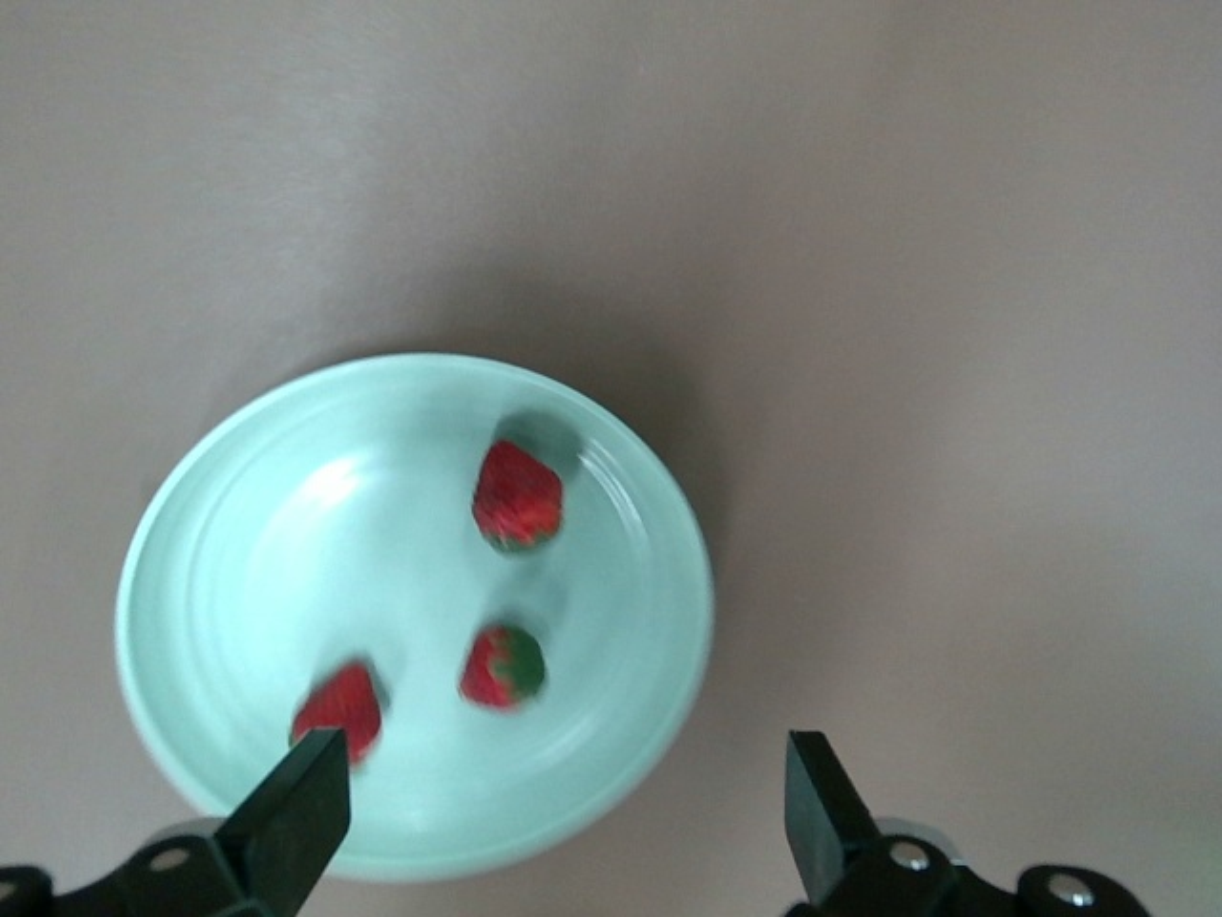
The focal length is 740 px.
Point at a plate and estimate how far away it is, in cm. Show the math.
Pixel: (287, 553)
Edges: (159, 491), (675, 739)
Apparent span = √((675 − 159)² + (739 − 491)²) = 573 px
True span ≈ 20.2 cm
Distance = focal length × true span / apparent span = 740 × 20.2 / 573 = 26.1 cm
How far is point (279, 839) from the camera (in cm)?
11.9
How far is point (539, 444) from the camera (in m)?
0.26
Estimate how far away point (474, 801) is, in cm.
29.1
